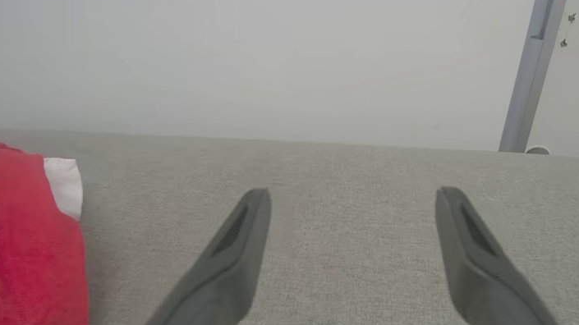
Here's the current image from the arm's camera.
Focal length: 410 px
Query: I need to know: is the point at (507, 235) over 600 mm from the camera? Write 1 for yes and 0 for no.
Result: 0
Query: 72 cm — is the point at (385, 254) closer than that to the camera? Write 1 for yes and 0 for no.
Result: 1
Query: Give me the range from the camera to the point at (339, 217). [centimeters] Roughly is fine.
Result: about 34 cm
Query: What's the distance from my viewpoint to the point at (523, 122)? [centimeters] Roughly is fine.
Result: about 60 cm
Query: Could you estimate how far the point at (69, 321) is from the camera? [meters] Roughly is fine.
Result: about 0.24 m
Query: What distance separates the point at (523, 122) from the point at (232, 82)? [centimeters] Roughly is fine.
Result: about 46 cm
